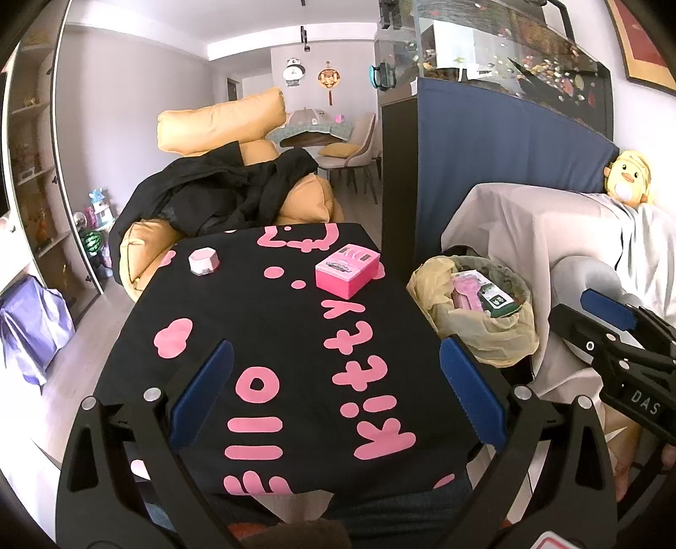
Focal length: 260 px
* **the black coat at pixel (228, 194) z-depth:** 31 inches
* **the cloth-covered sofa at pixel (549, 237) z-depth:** 15 inches
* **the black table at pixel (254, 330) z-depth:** 15 inches
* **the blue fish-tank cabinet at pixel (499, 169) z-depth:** 23 inches
